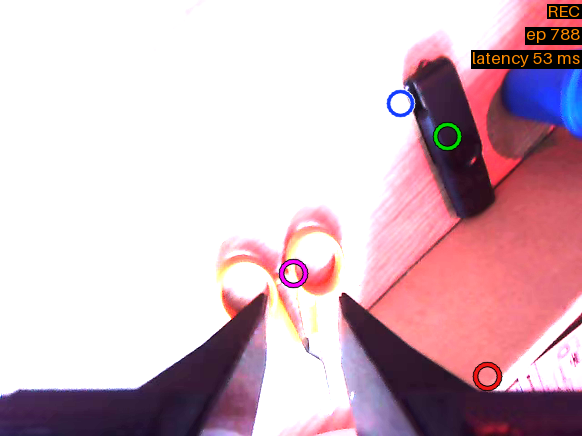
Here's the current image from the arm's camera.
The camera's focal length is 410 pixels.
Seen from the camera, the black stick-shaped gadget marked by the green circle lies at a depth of 168 mm.
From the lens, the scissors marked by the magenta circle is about 170 mm away.
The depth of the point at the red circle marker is 131 mm.
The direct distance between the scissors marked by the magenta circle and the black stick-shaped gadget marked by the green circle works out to 84 mm.
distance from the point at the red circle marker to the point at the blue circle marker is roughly 105 mm
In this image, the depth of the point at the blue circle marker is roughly 168 mm.
